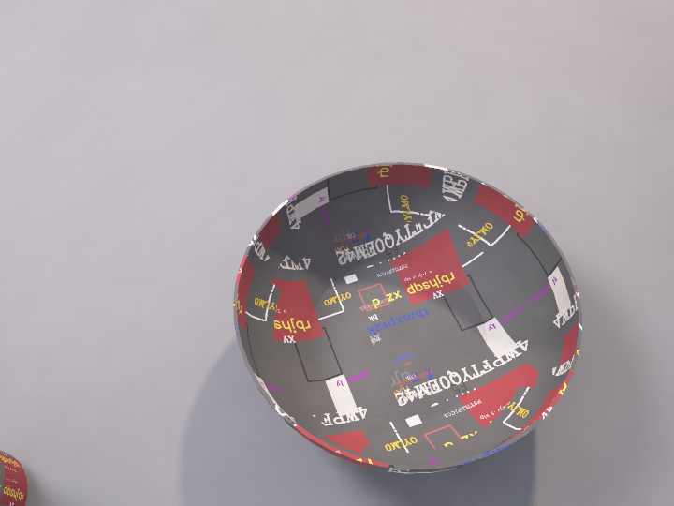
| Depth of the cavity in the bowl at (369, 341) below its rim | 5.1 centimeters |
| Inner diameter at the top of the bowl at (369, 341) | 16.6 centimeters |
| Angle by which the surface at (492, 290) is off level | 39° |
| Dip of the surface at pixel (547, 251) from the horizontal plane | 84° |
